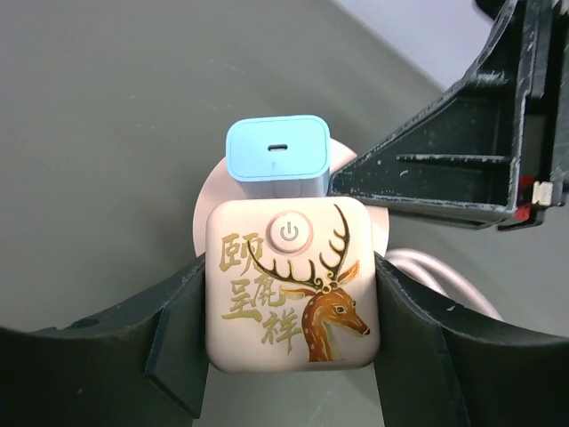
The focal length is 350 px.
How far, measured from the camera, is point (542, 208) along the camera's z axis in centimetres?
14.9

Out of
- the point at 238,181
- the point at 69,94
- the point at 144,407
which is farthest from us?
the point at 69,94

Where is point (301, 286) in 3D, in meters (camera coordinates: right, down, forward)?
(0.004, 0.022, 0.107)

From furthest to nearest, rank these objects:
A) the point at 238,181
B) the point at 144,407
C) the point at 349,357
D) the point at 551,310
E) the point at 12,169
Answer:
1. the point at 551,310
2. the point at 12,169
3. the point at 238,181
4. the point at 349,357
5. the point at 144,407

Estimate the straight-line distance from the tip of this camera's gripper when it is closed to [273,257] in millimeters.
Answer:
41

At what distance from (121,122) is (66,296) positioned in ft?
0.376

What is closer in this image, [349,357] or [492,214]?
[349,357]

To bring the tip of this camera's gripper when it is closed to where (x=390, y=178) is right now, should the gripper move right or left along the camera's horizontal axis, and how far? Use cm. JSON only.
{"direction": "right", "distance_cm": 4.9}

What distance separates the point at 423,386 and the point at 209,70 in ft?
0.881

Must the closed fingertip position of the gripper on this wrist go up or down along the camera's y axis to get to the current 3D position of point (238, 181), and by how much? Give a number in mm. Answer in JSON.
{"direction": "up", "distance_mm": 32}

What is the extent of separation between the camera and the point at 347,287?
0.350ft

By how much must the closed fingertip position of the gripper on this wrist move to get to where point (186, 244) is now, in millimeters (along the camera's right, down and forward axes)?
(-60, -2, 51)

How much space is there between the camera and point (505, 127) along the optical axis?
6.11 inches

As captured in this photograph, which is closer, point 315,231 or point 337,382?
point 315,231

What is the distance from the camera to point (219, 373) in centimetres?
17.5

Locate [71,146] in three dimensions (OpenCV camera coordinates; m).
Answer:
(-0.128, -0.040, 0.202)

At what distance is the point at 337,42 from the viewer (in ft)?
1.226

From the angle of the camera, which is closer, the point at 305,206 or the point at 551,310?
the point at 305,206

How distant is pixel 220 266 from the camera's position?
10.9 centimetres

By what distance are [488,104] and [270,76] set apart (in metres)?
0.192

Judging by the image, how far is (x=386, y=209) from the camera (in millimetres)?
176

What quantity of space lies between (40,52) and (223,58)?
5.07 inches

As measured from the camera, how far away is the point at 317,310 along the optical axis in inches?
4.11

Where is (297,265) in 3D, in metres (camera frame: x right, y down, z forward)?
(0.003, 0.016, 0.108)

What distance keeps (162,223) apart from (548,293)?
0.329 m

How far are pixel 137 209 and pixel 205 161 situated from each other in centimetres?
5.7

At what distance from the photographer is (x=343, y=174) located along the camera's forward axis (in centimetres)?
17.4
